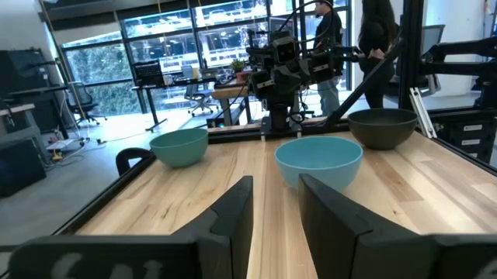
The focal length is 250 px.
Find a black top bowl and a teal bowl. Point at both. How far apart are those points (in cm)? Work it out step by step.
Black top bowl: pixel (382, 126), depth ≈ 53.9 cm
Teal bowl: pixel (178, 147), depth ≈ 59.8 cm
Difference in the image plane ≈ 45.7 cm
Depth difference = 59.8 − 53.9 = 5.9 cm
Distance = √(difference in the image plane² + depth difference²) = √(45.7² + 5.9²) = 46.1 cm
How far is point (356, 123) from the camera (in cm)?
57.4
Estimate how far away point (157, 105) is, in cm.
522.5
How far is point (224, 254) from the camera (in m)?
0.050
